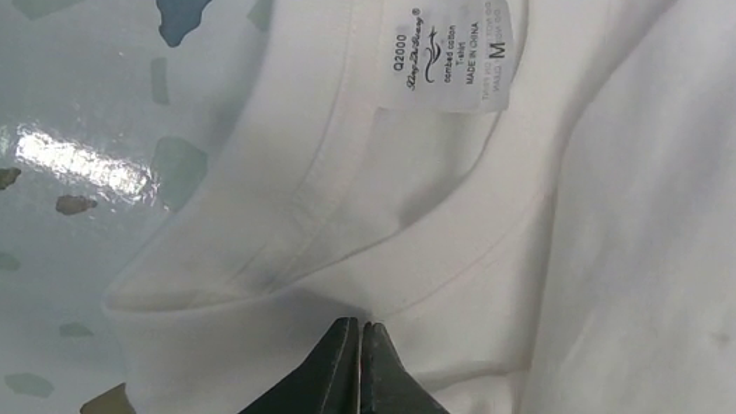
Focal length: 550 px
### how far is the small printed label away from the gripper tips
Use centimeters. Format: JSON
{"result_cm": 7.7}

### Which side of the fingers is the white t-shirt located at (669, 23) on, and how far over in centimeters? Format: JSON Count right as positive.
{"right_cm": 8.6}

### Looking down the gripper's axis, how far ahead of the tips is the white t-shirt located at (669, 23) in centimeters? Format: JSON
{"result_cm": 6.5}

